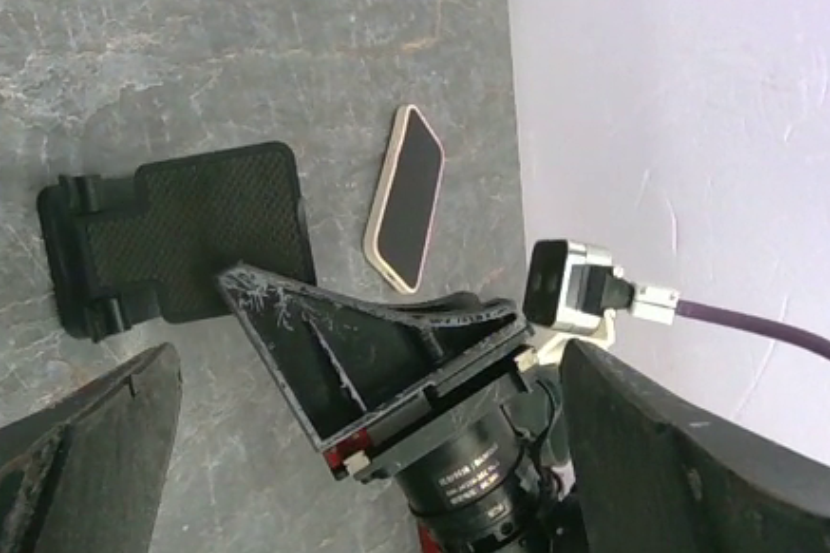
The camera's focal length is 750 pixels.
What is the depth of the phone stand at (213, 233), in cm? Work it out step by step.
Real size ≈ 11.6 cm
Opposite edges: (48, 264), (304, 217)
Apparent size = sqrt((304 - 48)^2 + (264 - 217)^2) = 260 px
Depth = focal length * real size / apparent size = 750 * 11.6 / 260 = 33.5 cm
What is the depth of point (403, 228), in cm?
60.6
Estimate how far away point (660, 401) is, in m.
0.106
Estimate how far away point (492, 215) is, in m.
0.807
